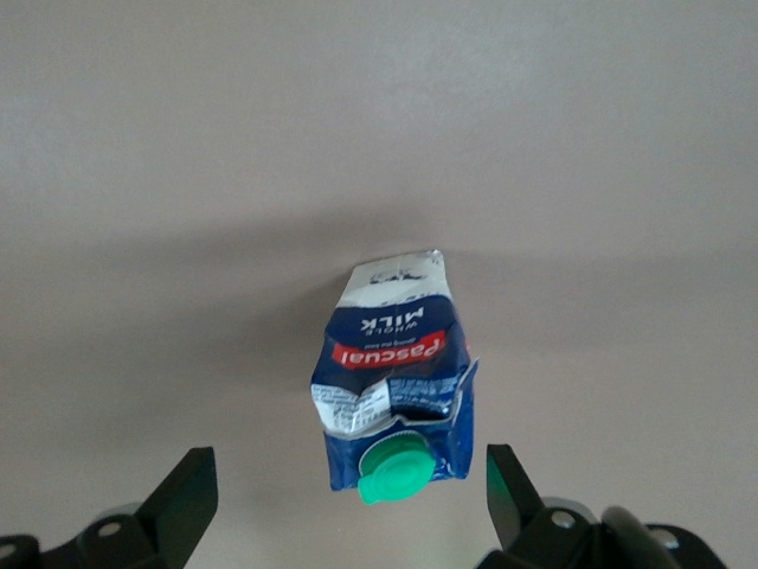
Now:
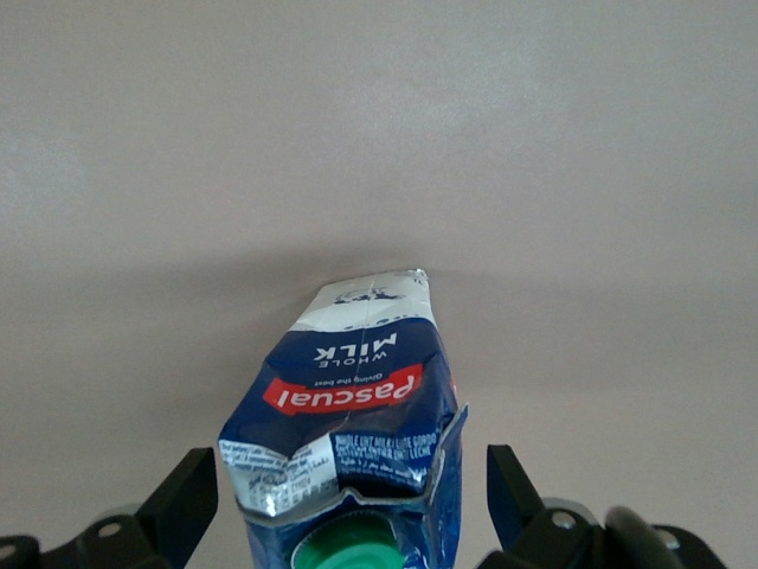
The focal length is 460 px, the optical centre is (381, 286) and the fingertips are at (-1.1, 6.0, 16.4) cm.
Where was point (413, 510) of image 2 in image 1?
[441, 428]
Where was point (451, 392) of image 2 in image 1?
[466, 351]
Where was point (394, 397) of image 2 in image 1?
[425, 355]
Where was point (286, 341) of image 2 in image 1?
[337, 316]
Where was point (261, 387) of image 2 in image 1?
[328, 349]
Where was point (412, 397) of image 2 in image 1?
[439, 354]
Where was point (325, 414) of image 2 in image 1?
[376, 368]
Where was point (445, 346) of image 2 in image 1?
[460, 315]
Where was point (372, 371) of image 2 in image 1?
[407, 336]
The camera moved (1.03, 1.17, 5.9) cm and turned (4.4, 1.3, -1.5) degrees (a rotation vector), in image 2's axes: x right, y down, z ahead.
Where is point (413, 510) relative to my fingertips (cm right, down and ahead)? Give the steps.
Match in image 1: (441, 428)
Lens distortion: small
With the camera's turn undone = (441, 428) rotated by (-4.4, -1.3, 1.5) degrees = (428, 469)
Disparity in y = 469 - 510 = -41 px
Pixels from centre = 469 - 286 = 183 px
Depth = (focal length * move down - pixels from centre * move ahead) / disparity = (460 * 1.17 - 183 * 5.9) / (-41) = (538.2 - 1079.7) / (-41) = -541.5 / (-41) = 13.2 cm
Right of the camera = (x - centre x) * depth / focal length = (413 - 381) * 13.2 / 460 = 0.9 cm
Down from the camera = (y - centre y) * depth / focal length = (510 - 286) * 13.2 / 460 = 6.4 cm
Offset = (right, down, depth) - fingertips = (0.9, 6.4, 13.2) - (-1.1, 6.0, 16.4) = (2.0, 0.4, -3.2) cm
Between the fingers? maybe
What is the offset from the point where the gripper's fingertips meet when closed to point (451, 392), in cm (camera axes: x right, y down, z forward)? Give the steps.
Match in image 1: (466, 351)
Lens distortion: small
With the camera's turn undone = (466, 351) rotated by (-4.4, -1.3, 1.5) degrees = (454, 389)
Disparity in x = 454 - 451 = 3 px, too small to triangulate
Depth ≈ 15.8 cm
Right of the camera = (x - centre x) * depth / focal length = (451 - 381) * 15.8 / 460 = 2.4 cm
Down from the camera = (y - centre y) * depth / focal length = (392 - 286) * 15.8 / 460 = 3.6 cm
Offset = (right, down, depth) - fingertips = (2.4, 3.6, 15.8) - (-1.1, 6.0, 16.4) = (3.5, -2.4, -0.6) cm
Between the fingers? no
